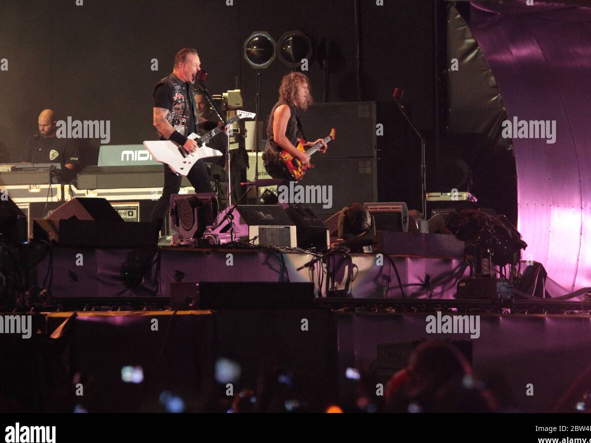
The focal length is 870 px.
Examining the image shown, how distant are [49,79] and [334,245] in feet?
20.6

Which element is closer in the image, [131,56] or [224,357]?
[224,357]

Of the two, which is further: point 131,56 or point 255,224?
point 131,56

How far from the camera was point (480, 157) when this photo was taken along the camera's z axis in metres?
9.17

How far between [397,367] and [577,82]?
6010mm

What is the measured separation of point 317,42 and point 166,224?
2723 millimetres

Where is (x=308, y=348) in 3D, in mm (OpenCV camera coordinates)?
(60, 582, 3992)

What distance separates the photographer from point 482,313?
177 inches

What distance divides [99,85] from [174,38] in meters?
1.12

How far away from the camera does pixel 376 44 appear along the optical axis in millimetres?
9913

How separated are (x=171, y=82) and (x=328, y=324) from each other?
342 cm

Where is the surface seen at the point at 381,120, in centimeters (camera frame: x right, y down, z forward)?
(96, -113, 981)

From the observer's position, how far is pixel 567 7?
891cm

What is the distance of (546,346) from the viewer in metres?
4.36

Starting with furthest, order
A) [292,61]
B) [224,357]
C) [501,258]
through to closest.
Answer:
1. [292,61]
2. [501,258]
3. [224,357]

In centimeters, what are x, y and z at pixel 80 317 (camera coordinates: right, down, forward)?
(-98, 44, 400)

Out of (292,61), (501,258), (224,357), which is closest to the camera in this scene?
(224,357)

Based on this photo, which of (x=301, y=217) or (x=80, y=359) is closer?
(x=80, y=359)

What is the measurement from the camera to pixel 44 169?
9.33m

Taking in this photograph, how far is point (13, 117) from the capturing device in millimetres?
10973

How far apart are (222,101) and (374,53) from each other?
6.06 feet

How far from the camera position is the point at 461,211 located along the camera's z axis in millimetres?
5496

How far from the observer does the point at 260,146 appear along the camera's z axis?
9525 mm
